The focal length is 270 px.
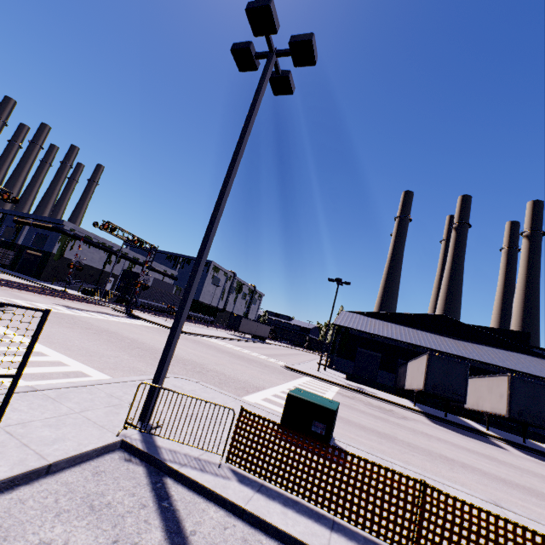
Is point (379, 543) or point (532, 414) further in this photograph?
point (532, 414)

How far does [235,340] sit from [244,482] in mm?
37655

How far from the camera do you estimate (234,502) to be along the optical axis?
4.08 m

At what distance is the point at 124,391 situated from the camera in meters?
7.23

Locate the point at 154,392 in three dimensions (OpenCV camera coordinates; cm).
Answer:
(-246, 252, 569)

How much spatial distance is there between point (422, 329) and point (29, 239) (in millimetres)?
65967

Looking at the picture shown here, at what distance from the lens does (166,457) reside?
473cm

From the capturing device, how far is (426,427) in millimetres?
15953

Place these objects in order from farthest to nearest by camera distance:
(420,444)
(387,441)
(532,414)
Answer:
(532,414) > (420,444) > (387,441)

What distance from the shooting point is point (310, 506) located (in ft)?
14.9

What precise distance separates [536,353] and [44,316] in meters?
43.0

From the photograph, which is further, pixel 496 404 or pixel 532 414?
pixel 496 404

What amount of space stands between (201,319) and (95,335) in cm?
4453

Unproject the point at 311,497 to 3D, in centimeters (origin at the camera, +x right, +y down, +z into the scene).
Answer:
(65, 379, 459)

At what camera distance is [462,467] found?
33.7 ft

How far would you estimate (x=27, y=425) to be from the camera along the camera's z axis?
450 centimetres

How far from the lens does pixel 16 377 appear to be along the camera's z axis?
8.85 ft

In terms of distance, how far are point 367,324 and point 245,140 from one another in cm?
3082

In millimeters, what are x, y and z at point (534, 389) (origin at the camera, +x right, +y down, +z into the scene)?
(17192, 7687, 17891)

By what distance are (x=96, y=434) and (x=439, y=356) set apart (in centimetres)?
2167

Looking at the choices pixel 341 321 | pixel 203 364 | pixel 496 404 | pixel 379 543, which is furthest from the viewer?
pixel 341 321

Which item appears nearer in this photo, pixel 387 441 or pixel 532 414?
pixel 387 441

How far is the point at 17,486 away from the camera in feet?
11.2
